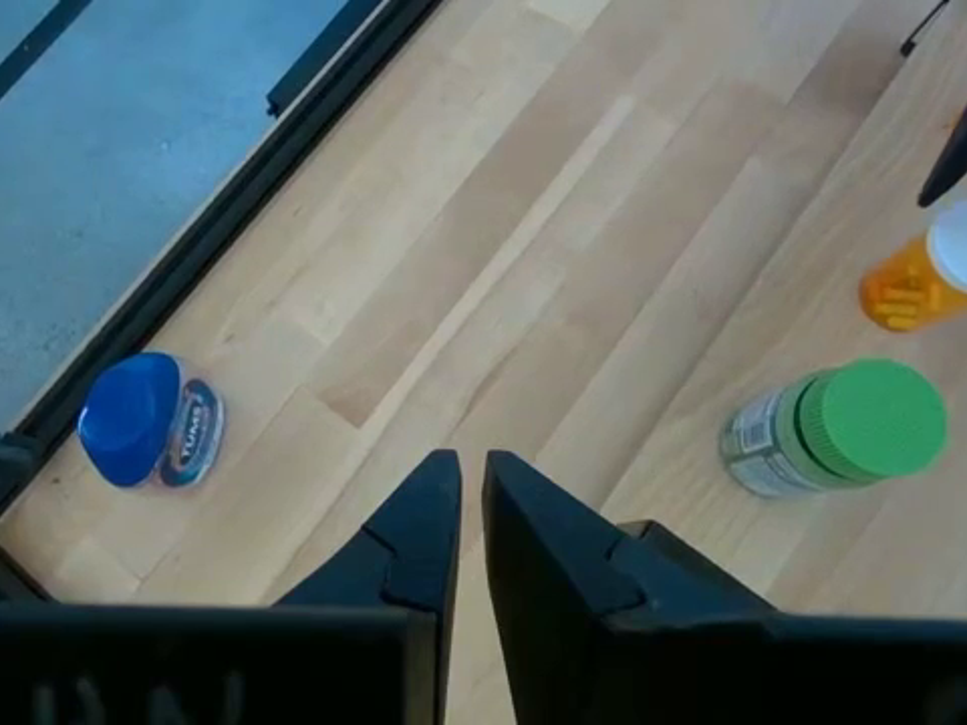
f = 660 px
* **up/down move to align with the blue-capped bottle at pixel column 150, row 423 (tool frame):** down by 7.8 centimetres
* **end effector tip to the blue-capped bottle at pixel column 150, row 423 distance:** 25.0 centimetres
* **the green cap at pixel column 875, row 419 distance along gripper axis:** 12.2 centimetres
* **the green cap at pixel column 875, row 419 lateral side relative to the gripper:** right
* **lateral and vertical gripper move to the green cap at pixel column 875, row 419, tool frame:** right by 16.0 centimetres, down by 4.4 centimetres
